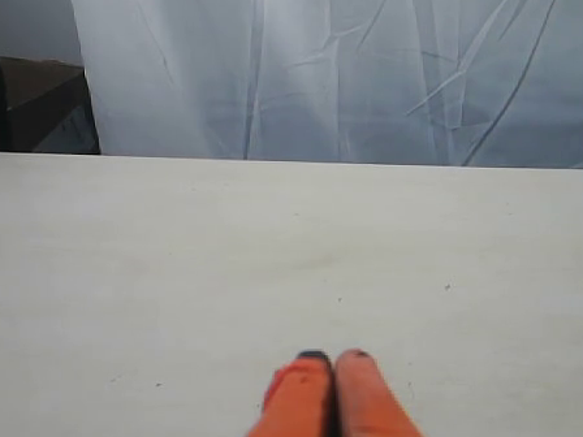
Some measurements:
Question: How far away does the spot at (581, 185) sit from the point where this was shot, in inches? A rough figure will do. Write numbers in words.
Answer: twenty-six inches

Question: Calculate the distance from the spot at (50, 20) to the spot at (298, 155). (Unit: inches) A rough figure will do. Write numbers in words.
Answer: seventeen inches

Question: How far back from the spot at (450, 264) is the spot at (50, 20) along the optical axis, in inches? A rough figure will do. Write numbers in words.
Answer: eighteen inches

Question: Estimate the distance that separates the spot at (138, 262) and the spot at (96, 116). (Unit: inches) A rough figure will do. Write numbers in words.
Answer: fourteen inches

